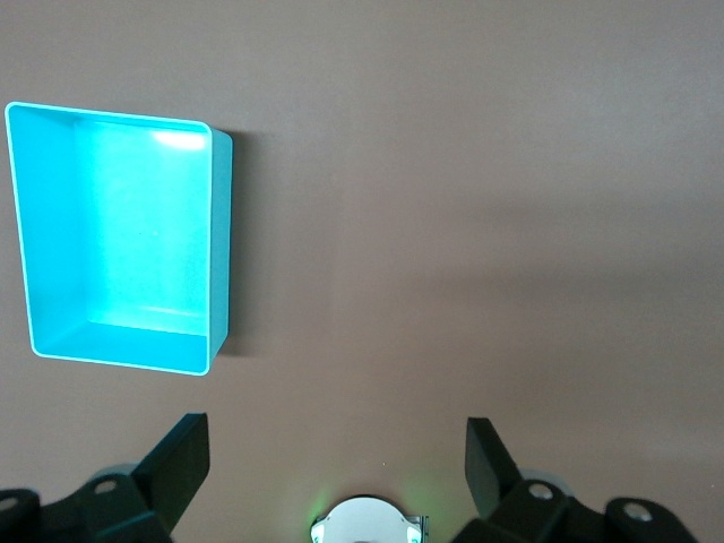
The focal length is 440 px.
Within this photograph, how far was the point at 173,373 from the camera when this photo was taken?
0.693 metres

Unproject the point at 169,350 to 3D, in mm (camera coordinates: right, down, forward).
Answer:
(-282, 106, 626)

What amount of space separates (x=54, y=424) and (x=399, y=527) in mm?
601

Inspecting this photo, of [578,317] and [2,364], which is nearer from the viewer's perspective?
[578,317]

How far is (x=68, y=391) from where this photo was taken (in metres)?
0.708

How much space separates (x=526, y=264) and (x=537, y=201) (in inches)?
3.48

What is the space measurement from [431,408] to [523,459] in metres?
0.178

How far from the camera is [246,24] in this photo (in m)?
0.557

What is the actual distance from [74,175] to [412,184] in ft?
1.559

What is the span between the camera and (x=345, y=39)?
1.830 ft

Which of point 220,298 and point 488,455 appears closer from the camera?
point 488,455

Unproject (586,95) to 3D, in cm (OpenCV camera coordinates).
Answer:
(28.7, -23.5, 56.4)

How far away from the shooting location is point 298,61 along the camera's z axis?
22.31 inches

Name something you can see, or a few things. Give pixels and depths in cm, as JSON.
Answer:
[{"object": "bin", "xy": [119, 232], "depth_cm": 63.5}]

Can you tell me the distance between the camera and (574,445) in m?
0.700

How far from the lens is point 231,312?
0.662 meters

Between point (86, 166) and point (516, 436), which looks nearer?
point (86, 166)

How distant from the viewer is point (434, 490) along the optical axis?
73.2 cm
